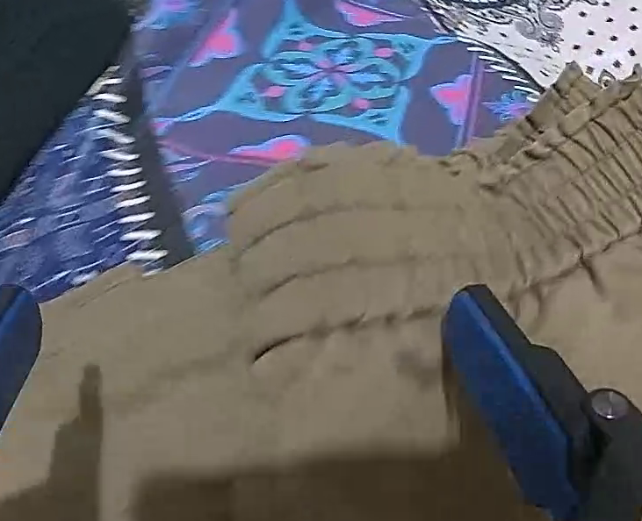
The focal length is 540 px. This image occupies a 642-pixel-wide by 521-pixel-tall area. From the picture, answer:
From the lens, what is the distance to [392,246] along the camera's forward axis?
0.142m

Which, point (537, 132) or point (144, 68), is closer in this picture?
point (537, 132)

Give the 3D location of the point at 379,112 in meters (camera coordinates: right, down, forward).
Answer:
(0.028, -0.066, 0.238)

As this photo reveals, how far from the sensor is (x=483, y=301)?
110mm

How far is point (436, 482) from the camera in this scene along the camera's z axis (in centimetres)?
11.4

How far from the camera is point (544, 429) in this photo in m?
0.078

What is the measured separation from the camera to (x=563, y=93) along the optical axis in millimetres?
190

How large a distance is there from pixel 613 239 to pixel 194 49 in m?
0.216

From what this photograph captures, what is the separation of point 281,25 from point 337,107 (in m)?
0.078

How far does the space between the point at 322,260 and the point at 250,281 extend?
21 millimetres

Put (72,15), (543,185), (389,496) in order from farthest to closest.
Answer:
(72,15) → (543,185) → (389,496)

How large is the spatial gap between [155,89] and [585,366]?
0.724 ft

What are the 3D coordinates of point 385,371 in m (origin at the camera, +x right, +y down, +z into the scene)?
(0.016, 0.027, 0.129)

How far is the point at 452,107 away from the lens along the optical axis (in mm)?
243

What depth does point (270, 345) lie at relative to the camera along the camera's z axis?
13.5 centimetres

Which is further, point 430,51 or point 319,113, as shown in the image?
point 430,51

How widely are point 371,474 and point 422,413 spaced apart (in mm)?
19

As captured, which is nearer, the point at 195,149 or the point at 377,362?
the point at 377,362

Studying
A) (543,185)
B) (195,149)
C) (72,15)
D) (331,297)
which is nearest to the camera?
(331,297)

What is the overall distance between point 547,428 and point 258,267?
89 mm

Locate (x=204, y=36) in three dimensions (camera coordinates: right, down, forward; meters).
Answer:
(-0.060, -0.117, 0.260)

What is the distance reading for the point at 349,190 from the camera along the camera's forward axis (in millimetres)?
147

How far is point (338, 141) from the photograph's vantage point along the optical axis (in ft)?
0.733
